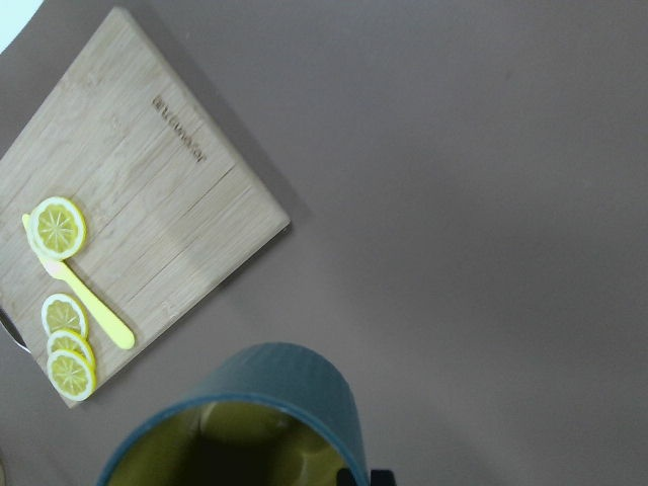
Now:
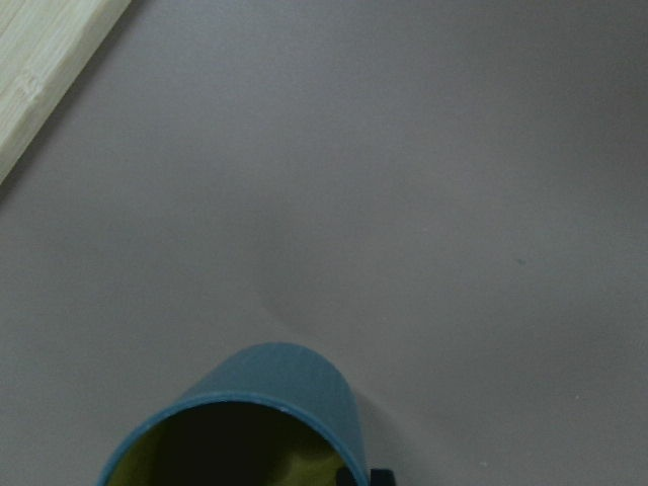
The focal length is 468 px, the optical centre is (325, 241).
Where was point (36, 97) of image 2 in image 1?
[174, 316]
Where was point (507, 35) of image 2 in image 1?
[474, 370]
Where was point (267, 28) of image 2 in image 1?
[319, 312]
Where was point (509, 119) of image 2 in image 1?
[462, 421]
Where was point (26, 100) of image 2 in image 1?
[168, 317]
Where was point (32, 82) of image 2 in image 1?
[172, 308]
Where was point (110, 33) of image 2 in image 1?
[223, 281]
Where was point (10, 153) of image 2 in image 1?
[155, 337]
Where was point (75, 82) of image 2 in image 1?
[197, 302]
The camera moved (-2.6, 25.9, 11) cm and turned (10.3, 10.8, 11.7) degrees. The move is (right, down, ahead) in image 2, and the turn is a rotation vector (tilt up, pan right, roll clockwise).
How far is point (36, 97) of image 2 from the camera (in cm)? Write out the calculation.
Same point in image 1: (174, 316)
Lens distortion: small
With the camera's turn undone = (174, 316) rotated by (-10.3, -10.8, -11.7) degrees = (89, 460)
Shift in y = 460 − 97 = 363 px
Pixels from centre = 460 − 241 = 219 px
Depth = (focal length × move down − pixels from centre × move ahead) ÷ shift = (468 × 25.9 − 219 × 11) ÷ 363 = (12121.2 − 2409) ÷ 363 = 9712.2 ÷ 363 = 26.8 cm
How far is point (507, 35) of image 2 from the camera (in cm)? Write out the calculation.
Same point in image 1: (474, 370)
Lens distortion: small
With the camera's turn undone = (474, 370) rotated by (-10.3, -10.8, -11.7) degrees = (419, 432)
Shift in y = 432 − 35 = 397 px
Pixels from centre = 432 − 241 = 191 px
Depth = (focal length × move down − pixels from centre × move ahead) ÷ shift = (468 × 25.9 − 191 × 11) ÷ 397 = (12121.2 − 2101) ÷ 397 = 10020.2 ÷ 397 = 25.2 cm
